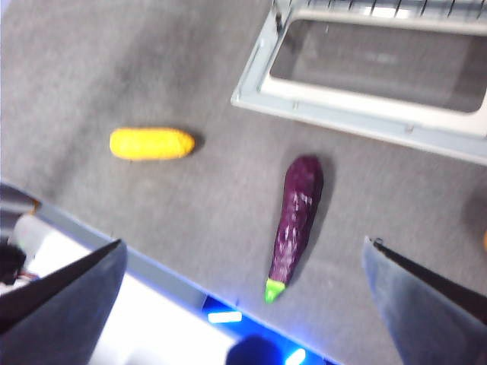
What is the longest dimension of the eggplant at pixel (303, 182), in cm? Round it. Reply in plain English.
I'd guess 15 cm.
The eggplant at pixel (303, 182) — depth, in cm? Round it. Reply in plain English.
It's about 36 cm away.
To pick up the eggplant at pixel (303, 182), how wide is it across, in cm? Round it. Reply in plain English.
Approximately 4 cm.
